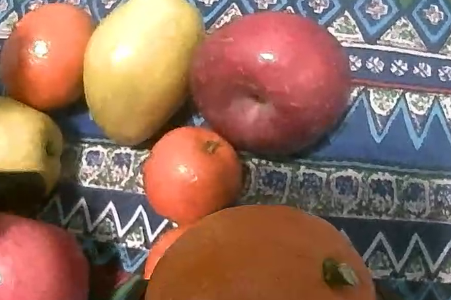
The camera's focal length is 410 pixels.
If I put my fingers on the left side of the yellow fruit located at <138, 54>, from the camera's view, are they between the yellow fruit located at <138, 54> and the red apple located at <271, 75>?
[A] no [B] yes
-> A
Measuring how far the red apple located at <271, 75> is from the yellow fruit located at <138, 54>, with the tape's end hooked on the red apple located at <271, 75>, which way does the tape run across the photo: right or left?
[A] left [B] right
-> A
